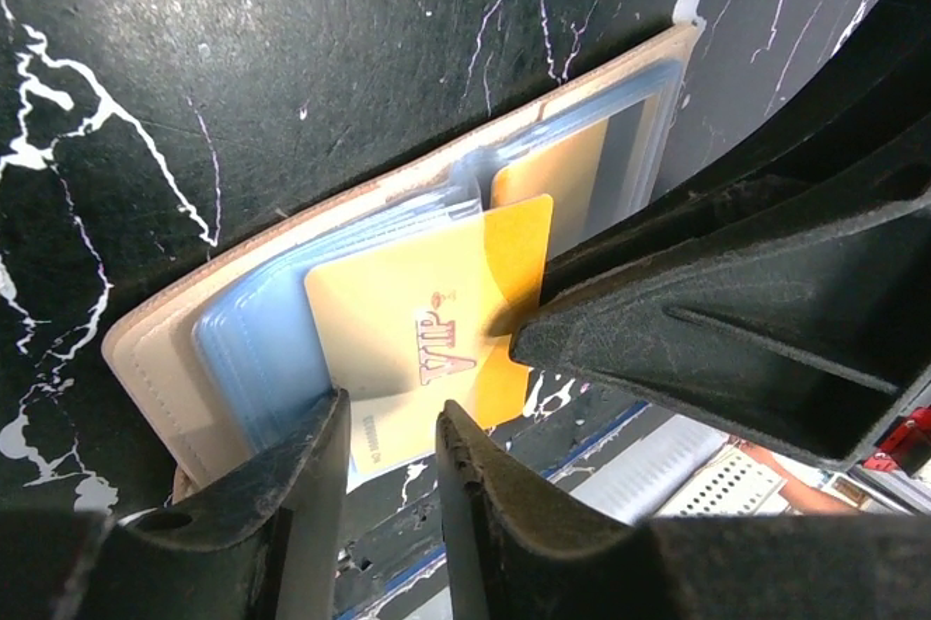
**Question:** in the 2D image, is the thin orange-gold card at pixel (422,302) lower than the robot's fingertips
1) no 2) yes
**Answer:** 1

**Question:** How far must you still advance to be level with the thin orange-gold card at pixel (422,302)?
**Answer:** 0.8 cm

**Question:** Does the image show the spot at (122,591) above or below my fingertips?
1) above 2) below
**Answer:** 2

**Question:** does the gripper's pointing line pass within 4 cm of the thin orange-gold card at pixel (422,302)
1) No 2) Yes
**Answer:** 2

